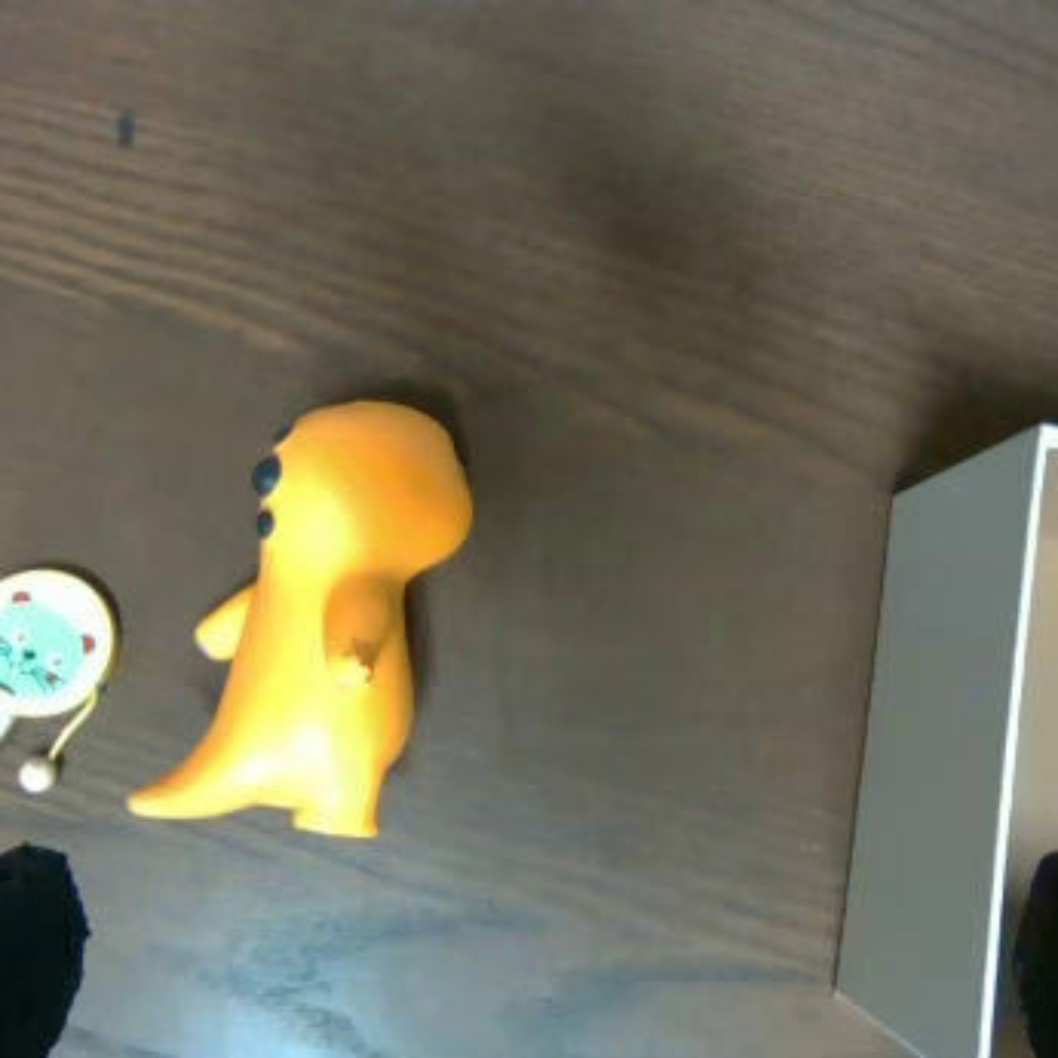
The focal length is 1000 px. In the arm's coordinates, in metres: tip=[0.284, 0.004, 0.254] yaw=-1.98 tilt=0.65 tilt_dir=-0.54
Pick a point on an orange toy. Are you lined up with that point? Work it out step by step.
Orange toy: at (360, 479)
Spot straight below the gripper: (456, 784)
Error right in the picture ≈ -0.034 m
Error up in the picture ≈ 0.094 m
Picture right, in the arm's axes = (cos(yaw), sin(yaw)) = (cos(-1.98), sin(-1.98)) = (-0.398, -0.917)
Picture up, in the arm's axes = (-sin(yaw), cos(yaw)) = (0.917, -0.398)
Move = error right × picture right + error up × picture up = -0.034 × (-0.398, -0.917) + 0.094 × (0.917, -0.398) = (0.100, -0.006) m
New position = tip + move = (0.284, 0.004) + (0.100, -0.006) = (0.384, -0.002) m
Distance to move = √(0.100² + (-0.006)²) = 0.100 m
Lined up (within 0.02 m)? 0.100 ≥ 0.02, so no
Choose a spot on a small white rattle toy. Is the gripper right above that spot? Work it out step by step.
Small white rattle toy: at (41, 630)
Spot straight below the gripper: (456, 784)
Error right in the picture ≈ -0.144 m
Error up in the picture ≈ 0.051 m
Picture right, in the arm's axes = (cos(yaw), sin(yaw)) = (cos(-1.98), sin(-1.98)) = (-0.398, -0.917)
Picture up, in the arm's axes = (-sin(yaw), cos(yaw)) = (0.917, -0.398)
Move = error right × picture right + error up × picture up = -0.144 × (-0.398, -0.917) + 0.051 × (0.917, -0.398) = (0.104, 0.112) m
New position = tip + move = (0.284, 0.004) + (0.104, 0.112) = (0.388, 0.116) m
Distance to move = √(0.104² + 0.112²) = 0.153 m
Lined up (within 0.02 m)? 0.153 ≥ 0.02, so no
